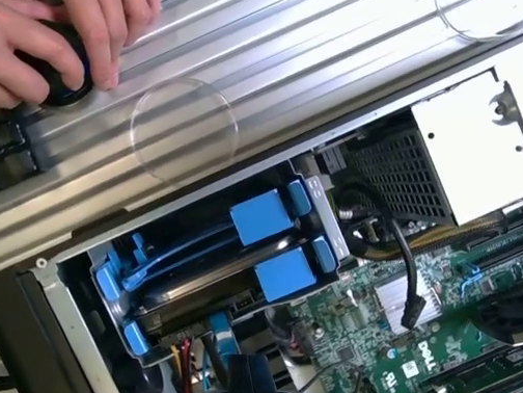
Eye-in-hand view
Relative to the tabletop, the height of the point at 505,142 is 163 millimetres.
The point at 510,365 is 24 millimetres above the tabletop.
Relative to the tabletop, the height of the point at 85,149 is 0 millimetres.
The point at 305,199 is 160 millimetres above the tabletop.
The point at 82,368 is 165 millimetres above the tabletop.
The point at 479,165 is 163 millimetres above the tabletop.
